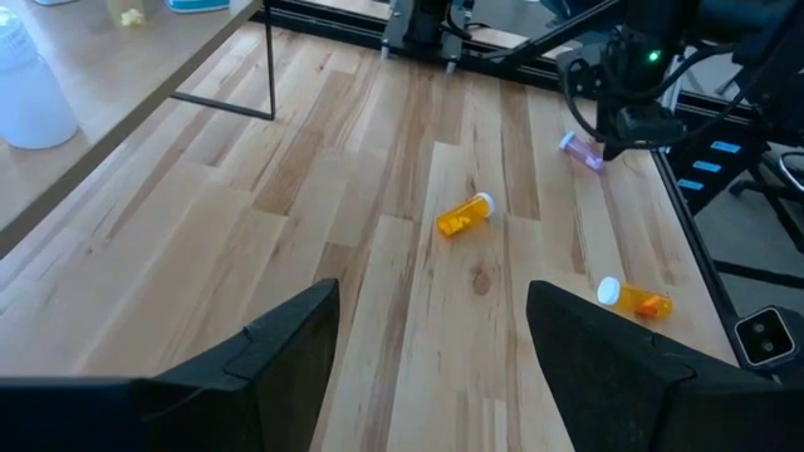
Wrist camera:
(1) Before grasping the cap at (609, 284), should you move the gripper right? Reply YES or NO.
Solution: YES
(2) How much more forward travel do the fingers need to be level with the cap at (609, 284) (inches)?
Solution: 10.0 in
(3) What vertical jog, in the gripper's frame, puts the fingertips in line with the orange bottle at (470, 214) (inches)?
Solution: down: 3.0 in
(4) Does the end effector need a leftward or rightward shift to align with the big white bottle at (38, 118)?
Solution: left
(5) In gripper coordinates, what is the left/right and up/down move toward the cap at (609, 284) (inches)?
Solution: right: 7.4 in and down: 5.0 in
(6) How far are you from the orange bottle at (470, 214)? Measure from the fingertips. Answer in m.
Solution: 0.327 m
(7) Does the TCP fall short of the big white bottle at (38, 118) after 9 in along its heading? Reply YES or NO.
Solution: NO
